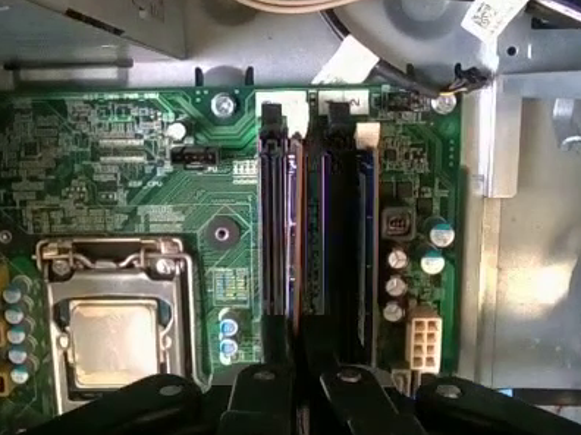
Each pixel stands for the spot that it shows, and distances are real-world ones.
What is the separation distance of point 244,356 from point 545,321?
0.381 feet

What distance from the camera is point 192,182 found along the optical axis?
19.4cm

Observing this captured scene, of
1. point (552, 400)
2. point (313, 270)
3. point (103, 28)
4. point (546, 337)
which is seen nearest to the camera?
point (103, 28)

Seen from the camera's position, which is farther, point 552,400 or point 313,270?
point 552,400

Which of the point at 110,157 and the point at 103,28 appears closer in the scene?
the point at 103,28

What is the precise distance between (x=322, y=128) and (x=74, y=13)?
0.111m

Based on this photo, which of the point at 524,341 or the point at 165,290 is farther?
the point at 524,341

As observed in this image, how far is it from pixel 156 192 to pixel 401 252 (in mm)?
83

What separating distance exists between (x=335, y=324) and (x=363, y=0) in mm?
108

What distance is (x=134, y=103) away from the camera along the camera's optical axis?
0.187 m

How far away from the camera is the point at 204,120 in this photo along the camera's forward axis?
189 mm

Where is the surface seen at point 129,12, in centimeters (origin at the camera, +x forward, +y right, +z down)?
(10.9, -3.1, -4.0)

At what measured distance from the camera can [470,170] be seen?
0.676 ft

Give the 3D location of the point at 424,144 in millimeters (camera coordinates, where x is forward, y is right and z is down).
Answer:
(195, 44, -25)

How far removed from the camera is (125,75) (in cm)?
19.0

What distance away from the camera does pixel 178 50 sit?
17.5 cm

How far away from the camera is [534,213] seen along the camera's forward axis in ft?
0.721

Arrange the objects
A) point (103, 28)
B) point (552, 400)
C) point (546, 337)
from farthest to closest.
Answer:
point (546, 337), point (552, 400), point (103, 28)

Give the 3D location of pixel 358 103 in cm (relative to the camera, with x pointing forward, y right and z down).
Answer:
(19.0, 2.2, -3.8)

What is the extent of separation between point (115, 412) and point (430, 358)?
12.7cm

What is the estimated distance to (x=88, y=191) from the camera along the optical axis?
0.631 feet

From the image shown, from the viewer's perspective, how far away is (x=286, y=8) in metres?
0.180

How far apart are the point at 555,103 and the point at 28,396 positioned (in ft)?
0.679
